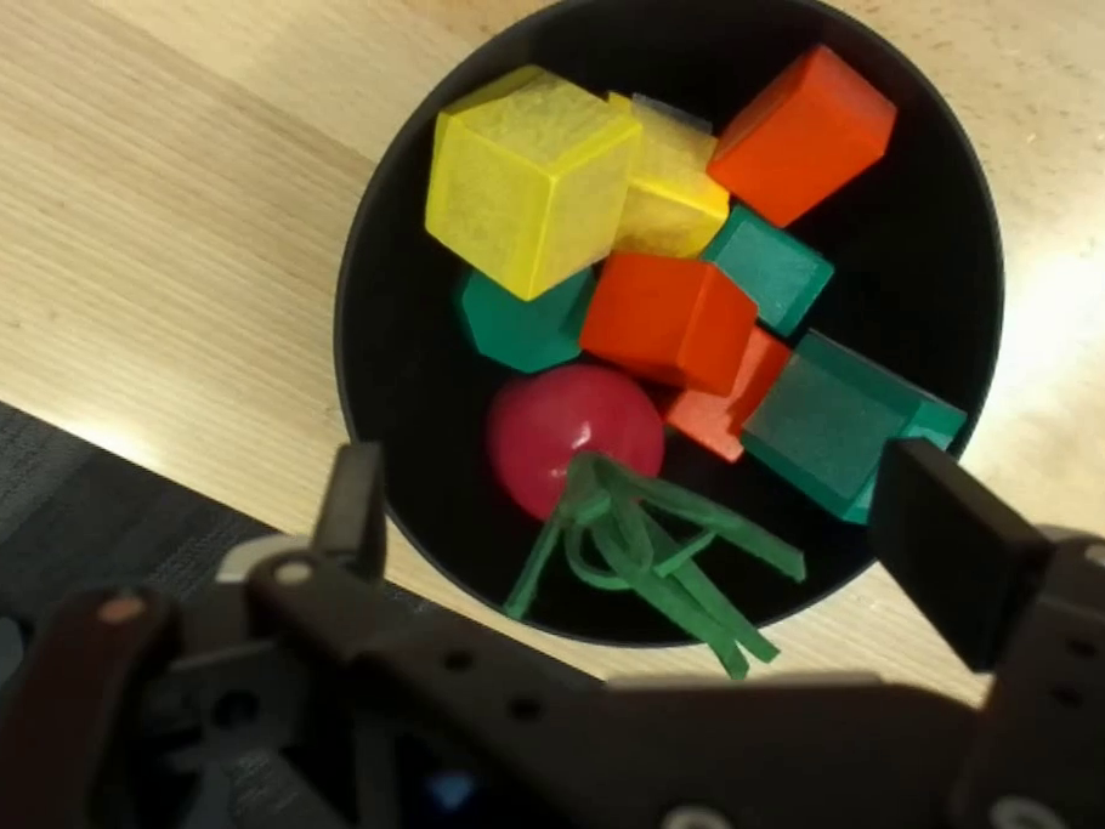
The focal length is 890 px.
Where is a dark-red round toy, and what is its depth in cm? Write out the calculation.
Pixel: (557, 432)
Edges: (491, 465), (652, 400)
Size in pixels = sqrt((652 - 491)**2 + (465 - 400)**2) = 174 px
Real size ~ 5.1 cm
Depth = focal length * real size / size in pixels = 890 * 5.1 / 174 = 26.1 cm
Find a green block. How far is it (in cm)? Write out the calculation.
Pixel: (839, 420)
Edges: (808, 496), (889, 370)
Size in pixels = sqrt((889 - 808)**2 + (496 - 370)**2) = 150 px
Real size ~ 3.9 cm
Depth = focal length * real size / size in pixels = 890 * 3.9 / 150 = 23.1 cm
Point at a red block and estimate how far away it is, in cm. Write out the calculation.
Pixel: (667, 317)
Edges: (595, 293), (746, 343)
Size in pixels = sqrt((746 - 595)**2 + (343 - 293)**2) = 159 px
Real size ~ 4.2 cm
Depth = focal length * real size / size in pixels = 890 * 4.2 / 159 = 23.5 cm
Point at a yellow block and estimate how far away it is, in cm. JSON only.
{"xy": [531, 181], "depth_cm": 20.2}
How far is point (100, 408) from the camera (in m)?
0.298
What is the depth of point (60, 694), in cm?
9.0
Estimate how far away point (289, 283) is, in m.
0.291
